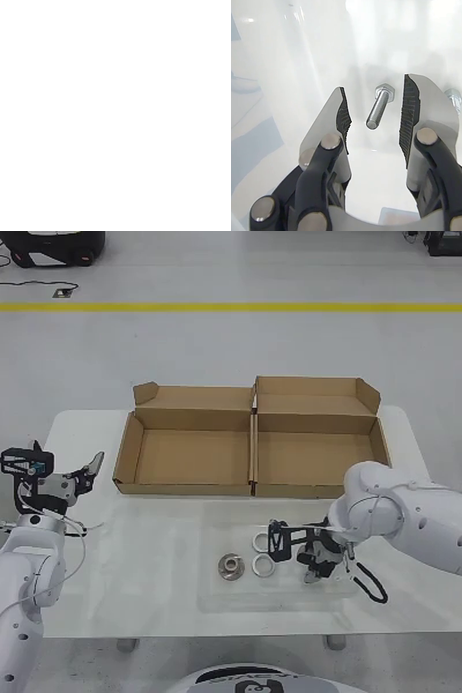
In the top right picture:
In this picture, how far from the camera is the point at (420,28), in inches?
about 4.5 in
In this picture, how far from the camera is the point at (262,13), in inches?
about 5.8 in
In this picture, how far from the camera is the silver bolt at (377,107), in inches?
about 5.2 in
In this picture, how far from the camera is the point at (260,148), in inches?
about 9.5 in
In this picture, how far from the camera is the point at (379,199), in inches?
about 9.0 in
